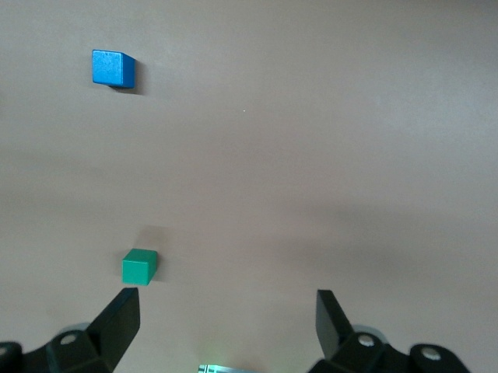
**Question:** Grasp planning: width of the blue block at [113, 67]?
(a) 6 centimeters (b) 12 centimeters
**Answer:** a

**Question:** Looking at this photo, what's the depth of the blue block at [113, 67]?
(a) 89 centimeters (b) 332 centimeters (c) 46 centimeters (d) 172 centimeters
**Answer:** c

